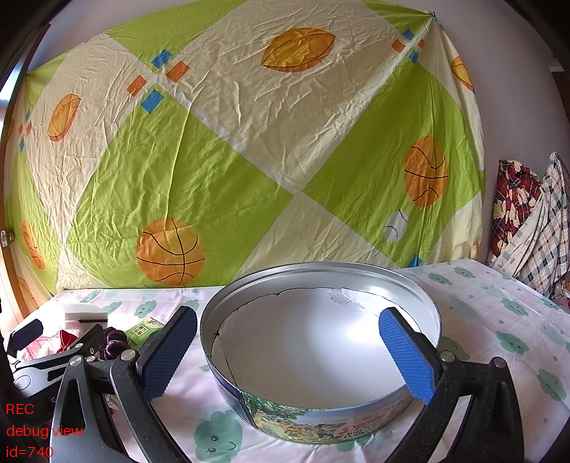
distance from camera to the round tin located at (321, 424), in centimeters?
10.9
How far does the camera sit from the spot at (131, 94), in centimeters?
26.3
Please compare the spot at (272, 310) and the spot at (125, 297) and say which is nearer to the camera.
spot at (272, 310)
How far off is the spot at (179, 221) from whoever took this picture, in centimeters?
35.1
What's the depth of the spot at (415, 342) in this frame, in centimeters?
7.6
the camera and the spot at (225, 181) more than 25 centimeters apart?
yes
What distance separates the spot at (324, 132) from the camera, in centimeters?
34.2
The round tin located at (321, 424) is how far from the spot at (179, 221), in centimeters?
36.1
